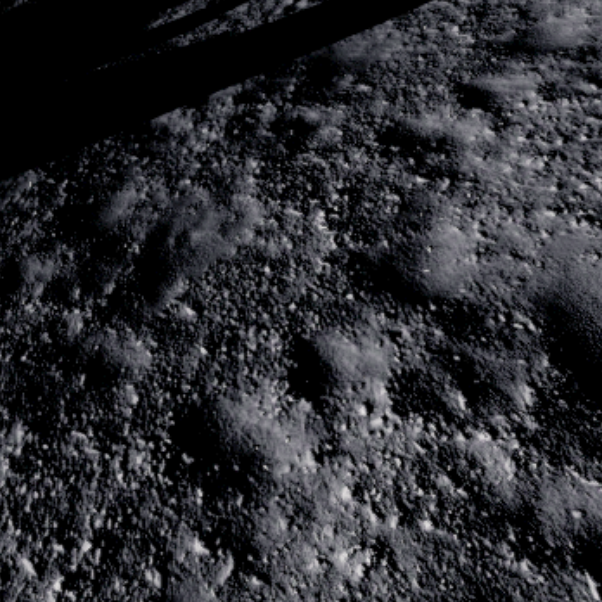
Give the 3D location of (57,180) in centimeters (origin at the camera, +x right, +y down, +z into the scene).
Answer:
(-358, -174, 791)

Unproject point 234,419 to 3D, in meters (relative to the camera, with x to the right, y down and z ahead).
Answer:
(-0.54, 0.95, 4.29)

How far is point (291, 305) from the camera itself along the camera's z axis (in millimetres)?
5043

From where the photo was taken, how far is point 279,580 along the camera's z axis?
11.0 feet

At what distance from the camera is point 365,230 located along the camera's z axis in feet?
18.1

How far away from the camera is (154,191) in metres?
7.05

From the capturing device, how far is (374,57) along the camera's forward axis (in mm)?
8144

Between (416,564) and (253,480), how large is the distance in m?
1.24

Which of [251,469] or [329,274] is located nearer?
[251,469]

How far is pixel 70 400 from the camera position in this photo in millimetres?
4808

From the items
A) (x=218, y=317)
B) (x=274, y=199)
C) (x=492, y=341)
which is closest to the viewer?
(x=492, y=341)

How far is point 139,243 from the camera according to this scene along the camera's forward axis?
6315mm

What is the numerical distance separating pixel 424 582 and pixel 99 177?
21.8 ft

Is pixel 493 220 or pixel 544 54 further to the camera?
pixel 544 54

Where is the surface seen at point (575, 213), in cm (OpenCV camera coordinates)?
(227, -71, 495)

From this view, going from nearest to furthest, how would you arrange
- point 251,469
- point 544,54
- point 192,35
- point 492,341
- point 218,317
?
point 251,469 → point 492,341 → point 218,317 → point 544,54 → point 192,35

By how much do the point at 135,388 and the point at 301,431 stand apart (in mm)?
1621

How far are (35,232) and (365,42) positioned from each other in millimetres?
5531

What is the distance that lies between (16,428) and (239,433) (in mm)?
2154

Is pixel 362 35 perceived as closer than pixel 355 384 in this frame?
No

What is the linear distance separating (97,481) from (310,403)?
5.84 ft

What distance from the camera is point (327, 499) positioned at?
3660mm

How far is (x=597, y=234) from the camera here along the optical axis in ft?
15.5
